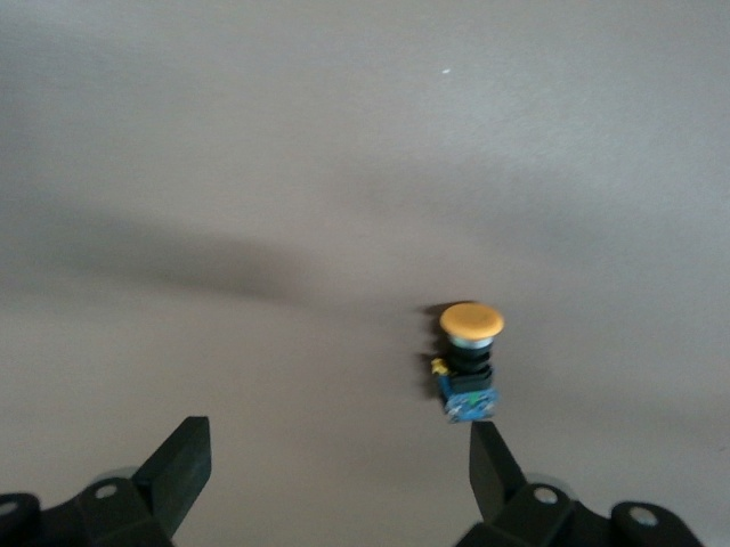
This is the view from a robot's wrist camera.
- Depth of the point at (339,121) from the viewer? Use m. Round it.
- 0.25 meters.
- Along the viewing direction, how far away is the point at (49,157)? Use m. Round it.
- 0.23 meters.
- dist the point at (196,280) to the button seen at (469,362)? Use m. Round it.
- 0.18 meters.
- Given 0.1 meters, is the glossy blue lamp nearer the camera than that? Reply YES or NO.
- There isn't a glossy blue lamp in this view.
